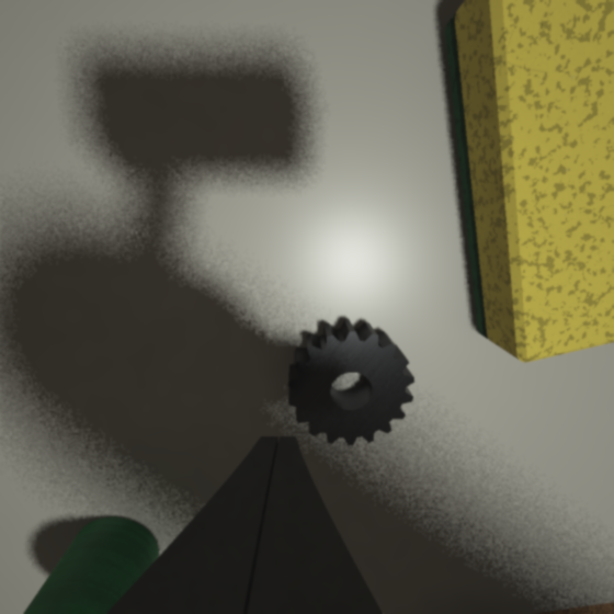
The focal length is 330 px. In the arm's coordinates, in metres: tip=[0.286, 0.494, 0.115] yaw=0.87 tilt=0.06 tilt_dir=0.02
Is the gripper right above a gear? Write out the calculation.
Gear: pixel (360, 401)
Where the gripper would land: (282, 393)
Error right in the image ≈ 0.031 m
Error up in the image ≈ 0.002 m
Image right, in the arm's axes = (cos(yaw), sin(yaw)) = (cos(0.87), sin(0.87)) = (0.645, 0.764)
Image up, in the arm's axes = (-sin(yaw), cos(yaw)) = (-0.764, 0.645)
Move = error right × image right + error up × image up = 0.031 × (0.645, 0.764) + 0.002 × (-0.764, 0.645) = (0.018, 0.025) m
New position = tip + move = (0.286, 0.494) + (0.018, 0.025) = (0.304, 0.519) m
Length of the move = √(0.018² + 0.025²) = 0.031 m
Lined up (within 0.02 m)? 0.031 ≥ 0.02, so no
